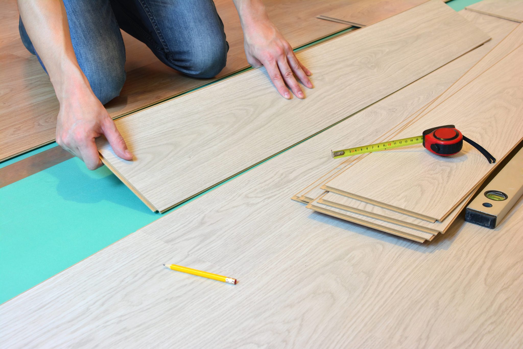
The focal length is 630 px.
Which object has the greater depth, the yellow pencil or the extended yellow measuring tape?
[A] the extended yellow measuring tape
[B] the yellow pencil
[A] the extended yellow measuring tape
Which object has the greater depth, the black level end cap or point (141, 131)?
[A] the black level end cap
[B] point (141, 131)
[B] point (141, 131)
Camera distance of point (28, 214)?
[A] 201.7 cm
[B] 118.3 cm
[B] 118.3 cm
Depth to the tape measure, please.
[A] 235.2 cm
[B] 107.1 cm
[B] 107.1 cm
What's the as-the-crow-flies distance from the black level end cap at (480, 218) to the extended yellow measuring tape at (377, 147)?
[A] 33.5 cm
[B] 21.8 cm
[B] 21.8 cm
What's the camera depth reading for point (131, 139)?
[A] 170.7 cm
[B] 119.3 cm
[B] 119.3 cm
does the camera sit more than 48 cm from point (281, 199)
[A] Yes
[B] No
[A] Yes
How far is it from the tape measure at (428, 139) over to the yellow pencil at (201, 273)?
[A] 19.6 cm
[B] 29.5 cm
[C] 44.3 cm
[C] 44.3 cm
